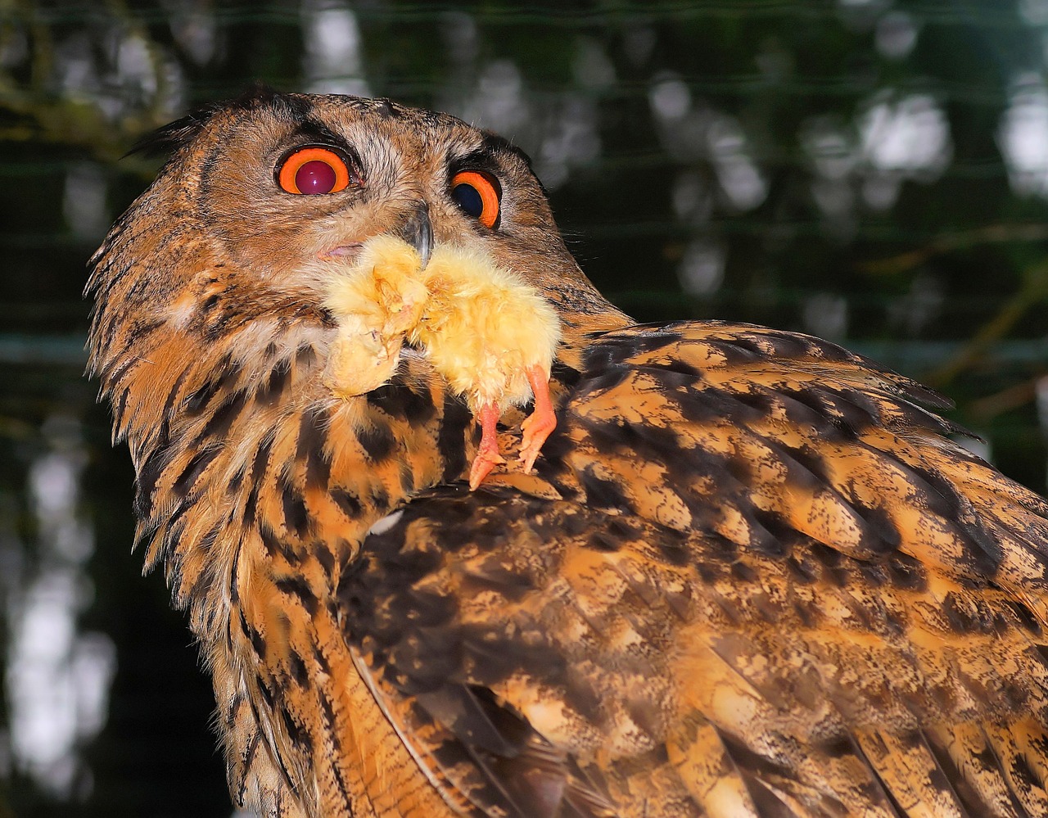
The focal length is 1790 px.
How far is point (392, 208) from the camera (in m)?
0.634
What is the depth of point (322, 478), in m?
0.557
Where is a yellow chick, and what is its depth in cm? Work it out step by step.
Position in the image: (451, 336)
Endpoints: (344, 275), (556, 418)
Span in pixels = √((556 - 344)² + (418 - 275)²) = 256 px
Physical span ≈ 8.0 cm
Depth = focal length · physical span / span in pixels = 1790 · 8.0 / 256 = 55.9 cm
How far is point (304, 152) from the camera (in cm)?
66.7
